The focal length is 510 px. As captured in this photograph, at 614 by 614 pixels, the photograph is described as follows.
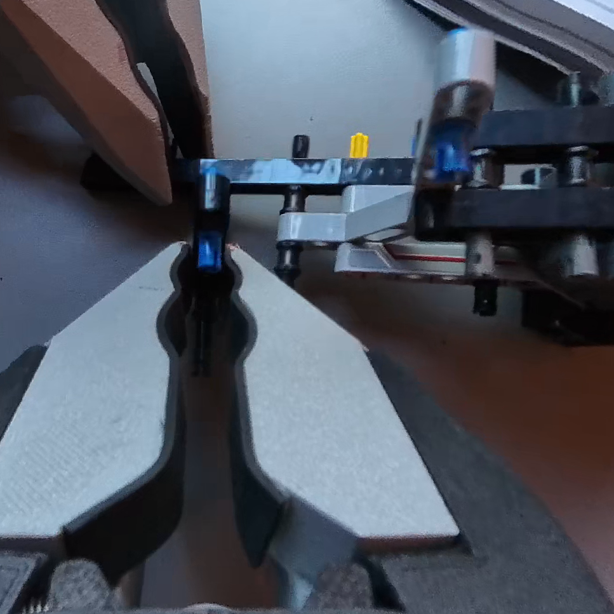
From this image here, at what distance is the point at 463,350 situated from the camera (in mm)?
155

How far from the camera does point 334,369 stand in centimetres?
9.4

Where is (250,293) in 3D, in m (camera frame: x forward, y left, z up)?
(0.112, 0.014, 0.003)

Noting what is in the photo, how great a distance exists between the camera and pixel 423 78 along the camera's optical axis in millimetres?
175

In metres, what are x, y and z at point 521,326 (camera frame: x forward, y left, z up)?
(0.158, -0.057, -0.005)

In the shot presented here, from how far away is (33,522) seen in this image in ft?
0.196

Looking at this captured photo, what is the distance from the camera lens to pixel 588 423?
0.154 m

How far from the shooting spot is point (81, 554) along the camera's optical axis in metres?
0.060

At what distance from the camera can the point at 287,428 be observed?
8.0cm

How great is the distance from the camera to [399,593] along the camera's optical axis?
6.2 centimetres

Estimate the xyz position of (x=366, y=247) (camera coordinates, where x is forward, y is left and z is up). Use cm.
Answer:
(13.4, -1.3, 1.5)

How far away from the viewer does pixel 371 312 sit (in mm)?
155
